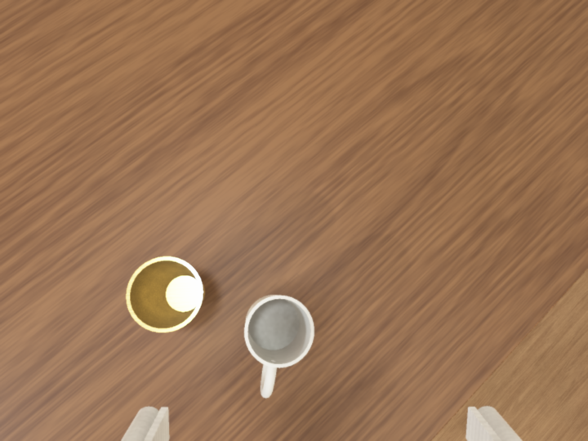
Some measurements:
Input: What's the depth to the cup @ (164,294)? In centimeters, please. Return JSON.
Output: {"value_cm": 45.4}
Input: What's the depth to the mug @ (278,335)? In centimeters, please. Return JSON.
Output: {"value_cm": 46.6}
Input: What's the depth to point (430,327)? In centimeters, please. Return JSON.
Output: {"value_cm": 49.2}
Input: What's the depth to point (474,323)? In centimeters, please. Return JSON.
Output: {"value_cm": 49.9}
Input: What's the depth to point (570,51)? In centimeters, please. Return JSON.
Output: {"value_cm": 58.8}
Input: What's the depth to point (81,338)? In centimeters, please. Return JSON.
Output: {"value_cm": 44.6}
